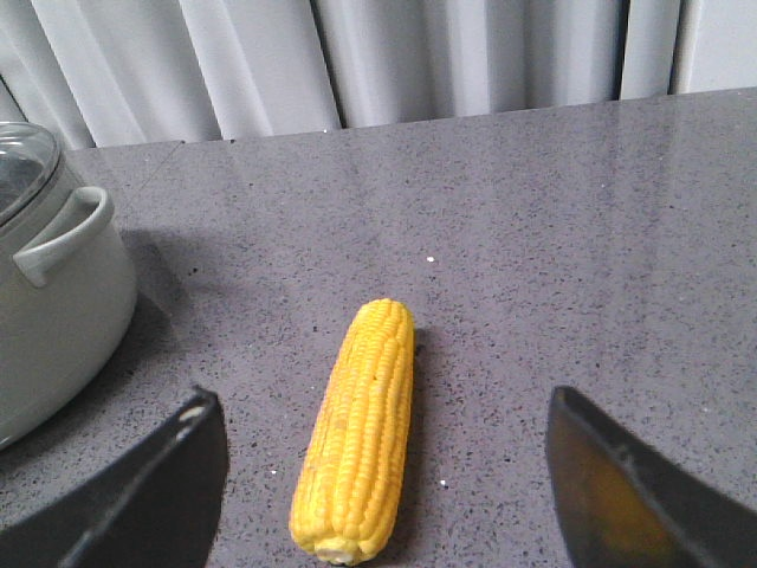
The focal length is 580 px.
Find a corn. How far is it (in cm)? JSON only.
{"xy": [345, 502], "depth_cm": 26.1}
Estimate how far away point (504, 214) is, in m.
0.485
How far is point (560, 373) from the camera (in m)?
0.350
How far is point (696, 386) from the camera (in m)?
0.328
